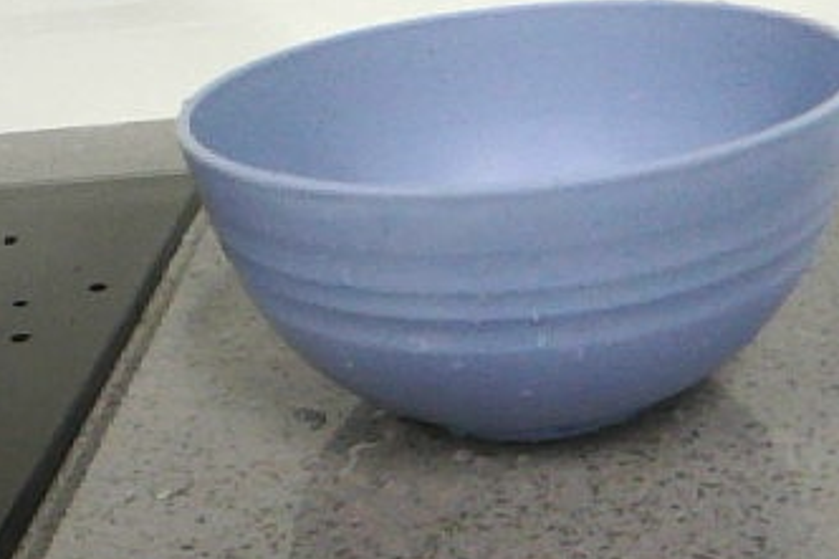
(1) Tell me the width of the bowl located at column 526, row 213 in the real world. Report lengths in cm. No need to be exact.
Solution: About 13 cm, judging by the image.
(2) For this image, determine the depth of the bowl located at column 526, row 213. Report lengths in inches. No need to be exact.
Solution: About 8 in.
